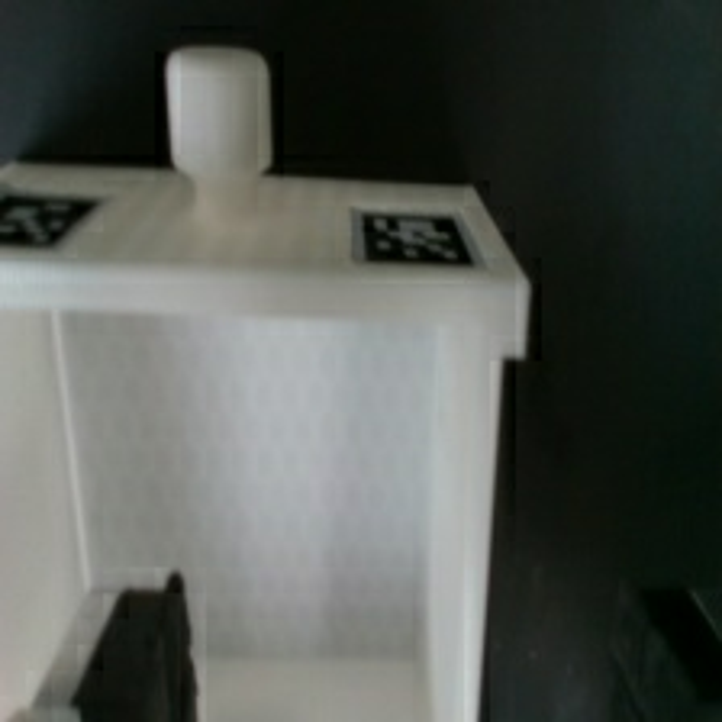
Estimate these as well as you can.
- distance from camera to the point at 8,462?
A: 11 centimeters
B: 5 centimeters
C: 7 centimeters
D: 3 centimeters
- A: 11 centimeters
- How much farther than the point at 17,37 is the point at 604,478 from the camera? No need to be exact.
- 3 centimeters
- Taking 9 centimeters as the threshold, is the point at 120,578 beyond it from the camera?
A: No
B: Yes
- B: Yes
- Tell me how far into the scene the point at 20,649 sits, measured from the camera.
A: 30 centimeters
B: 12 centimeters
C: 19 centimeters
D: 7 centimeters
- B: 12 centimeters
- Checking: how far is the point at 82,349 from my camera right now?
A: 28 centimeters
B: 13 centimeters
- B: 13 centimeters
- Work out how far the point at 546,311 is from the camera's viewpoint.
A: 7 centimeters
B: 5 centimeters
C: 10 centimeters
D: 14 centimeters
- D: 14 centimeters
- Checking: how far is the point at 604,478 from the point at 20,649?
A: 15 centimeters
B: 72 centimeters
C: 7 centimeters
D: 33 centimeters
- A: 15 centimeters
